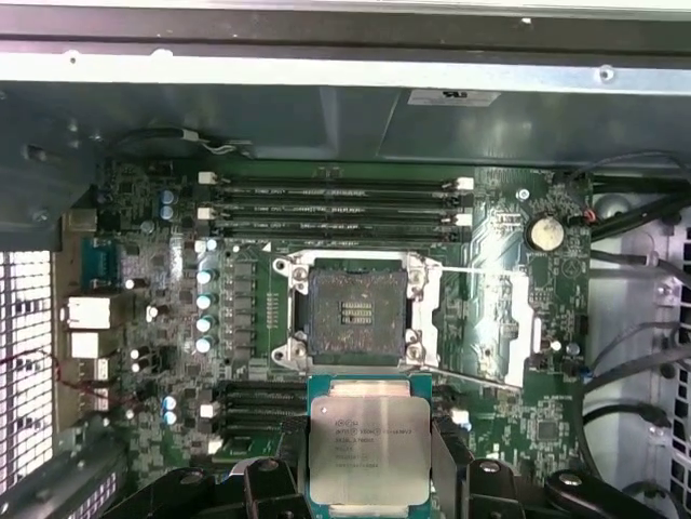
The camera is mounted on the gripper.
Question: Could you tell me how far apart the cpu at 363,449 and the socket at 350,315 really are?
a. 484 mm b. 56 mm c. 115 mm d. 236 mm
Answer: c. 115 mm

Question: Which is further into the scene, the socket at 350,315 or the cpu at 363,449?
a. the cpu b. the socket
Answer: b. the socket

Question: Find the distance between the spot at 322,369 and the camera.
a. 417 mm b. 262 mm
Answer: b. 262 mm

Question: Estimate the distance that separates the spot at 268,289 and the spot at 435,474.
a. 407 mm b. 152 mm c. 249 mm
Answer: b. 152 mm

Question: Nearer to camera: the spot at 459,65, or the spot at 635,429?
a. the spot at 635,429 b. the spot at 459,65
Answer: b. the spot at 459,65

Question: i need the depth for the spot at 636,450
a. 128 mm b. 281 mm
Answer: b. 281 mm

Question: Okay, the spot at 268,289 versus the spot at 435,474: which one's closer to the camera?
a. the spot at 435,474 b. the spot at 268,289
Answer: a. the spot at 435,474

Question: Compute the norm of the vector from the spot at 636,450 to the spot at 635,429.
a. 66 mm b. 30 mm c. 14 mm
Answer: c. 14 mm

